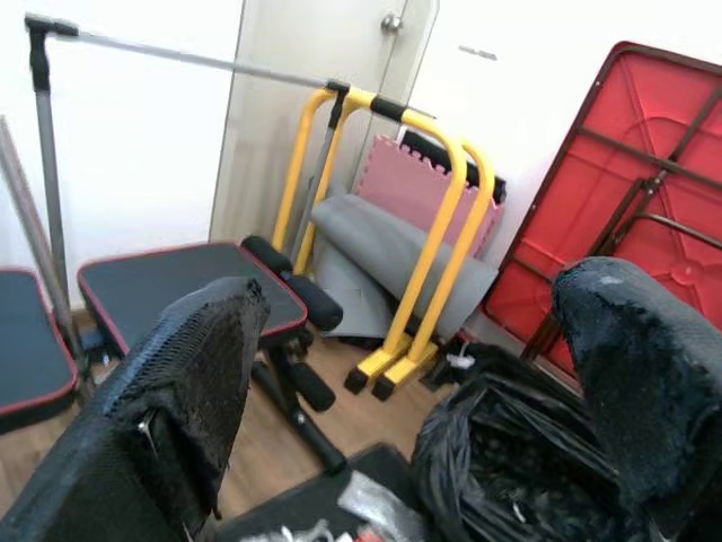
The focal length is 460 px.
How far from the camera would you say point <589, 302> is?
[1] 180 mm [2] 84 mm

2

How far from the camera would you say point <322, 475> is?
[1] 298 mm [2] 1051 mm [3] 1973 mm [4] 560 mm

2

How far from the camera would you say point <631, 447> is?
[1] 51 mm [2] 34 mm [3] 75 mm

3

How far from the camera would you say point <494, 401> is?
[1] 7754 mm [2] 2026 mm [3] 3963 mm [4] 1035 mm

4

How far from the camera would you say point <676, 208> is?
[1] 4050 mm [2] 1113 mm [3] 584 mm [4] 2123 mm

2

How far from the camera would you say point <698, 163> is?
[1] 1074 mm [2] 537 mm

1

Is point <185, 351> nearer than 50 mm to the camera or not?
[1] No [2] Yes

1

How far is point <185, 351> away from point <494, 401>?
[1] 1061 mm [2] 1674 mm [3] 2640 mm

1

